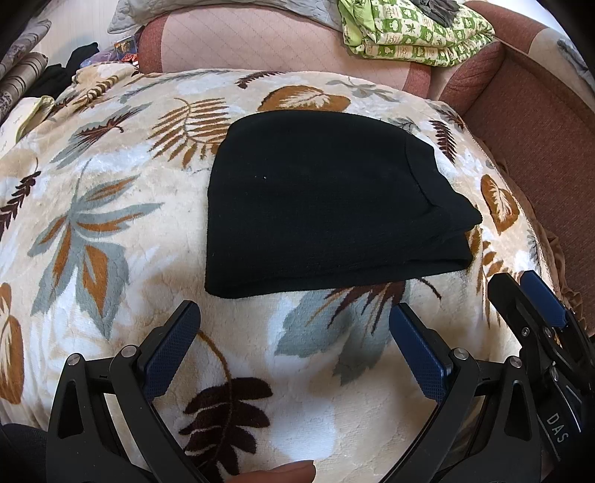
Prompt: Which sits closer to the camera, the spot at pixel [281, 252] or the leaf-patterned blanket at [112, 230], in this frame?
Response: spot at pixel [281, 252]

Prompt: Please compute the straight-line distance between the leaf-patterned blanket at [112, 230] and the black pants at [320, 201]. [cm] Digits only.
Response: 15.8

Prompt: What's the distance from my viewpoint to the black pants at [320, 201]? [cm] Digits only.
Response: 12.8

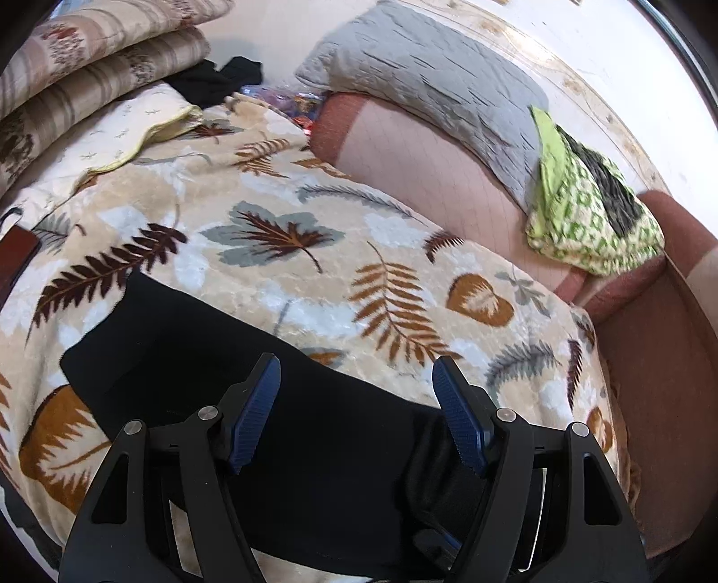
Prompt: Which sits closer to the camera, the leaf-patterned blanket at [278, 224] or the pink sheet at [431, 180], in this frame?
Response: leaf-patterned blanket

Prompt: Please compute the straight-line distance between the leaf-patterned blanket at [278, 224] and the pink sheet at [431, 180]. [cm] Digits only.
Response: 35.8

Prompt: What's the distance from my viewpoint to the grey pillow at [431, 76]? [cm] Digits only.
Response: 41.0

